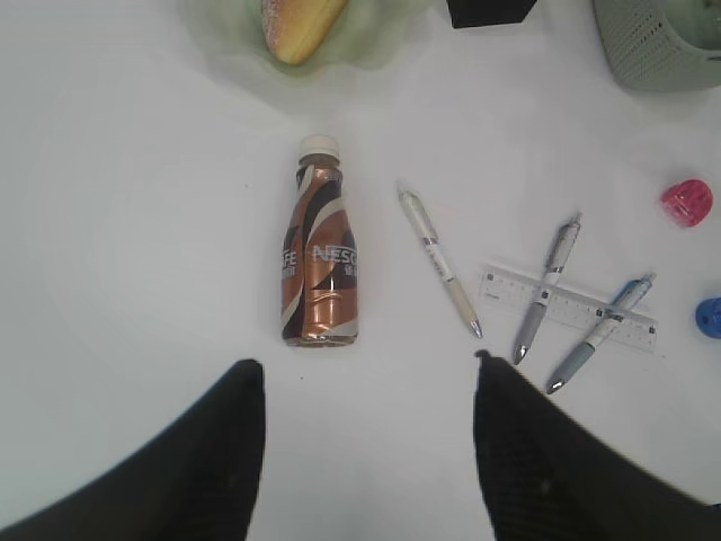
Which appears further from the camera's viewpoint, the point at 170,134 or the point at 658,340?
the point at 658,340

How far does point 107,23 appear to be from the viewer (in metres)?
0.47

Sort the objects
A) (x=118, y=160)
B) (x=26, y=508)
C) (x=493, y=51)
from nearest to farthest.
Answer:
(x=26, y=508)
(x=118, y=160)
(x=493, y=51)

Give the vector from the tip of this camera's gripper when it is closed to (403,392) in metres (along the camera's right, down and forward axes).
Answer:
(0.031, 0.081, 0.326)

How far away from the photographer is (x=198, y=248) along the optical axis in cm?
44.2

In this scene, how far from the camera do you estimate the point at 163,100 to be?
460 millimetres

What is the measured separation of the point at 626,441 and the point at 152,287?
40.8cm

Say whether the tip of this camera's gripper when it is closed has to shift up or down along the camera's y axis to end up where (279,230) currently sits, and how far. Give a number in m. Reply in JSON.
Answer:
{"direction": "up", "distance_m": 0.050}

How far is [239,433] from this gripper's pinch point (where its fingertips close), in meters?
0.03

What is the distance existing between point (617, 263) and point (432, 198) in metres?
0.18

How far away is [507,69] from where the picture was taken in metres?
0.52

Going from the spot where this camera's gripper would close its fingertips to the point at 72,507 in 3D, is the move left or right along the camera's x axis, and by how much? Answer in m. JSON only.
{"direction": "left", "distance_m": 0.037}

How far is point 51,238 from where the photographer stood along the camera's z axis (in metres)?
0.42

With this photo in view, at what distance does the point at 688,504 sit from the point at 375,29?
491 mm

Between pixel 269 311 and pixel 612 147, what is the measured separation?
351mm

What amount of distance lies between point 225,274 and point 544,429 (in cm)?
37.9

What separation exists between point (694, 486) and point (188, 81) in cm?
54.6

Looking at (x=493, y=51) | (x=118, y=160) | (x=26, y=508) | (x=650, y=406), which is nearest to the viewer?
(x=26, y=508)

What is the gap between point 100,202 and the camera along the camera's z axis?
0.44m

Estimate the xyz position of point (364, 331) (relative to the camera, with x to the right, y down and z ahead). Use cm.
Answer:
(0.2, 6.5, 45.1)

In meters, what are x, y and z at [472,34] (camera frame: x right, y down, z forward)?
(0.104, -0.205, 0.523)

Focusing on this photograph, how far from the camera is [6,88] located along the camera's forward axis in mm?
441

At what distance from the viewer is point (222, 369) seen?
0.43 m

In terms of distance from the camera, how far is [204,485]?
0.261ft

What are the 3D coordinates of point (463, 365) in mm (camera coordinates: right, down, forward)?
(84, 94, 459)

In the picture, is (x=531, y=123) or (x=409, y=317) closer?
(x=409, y=317)
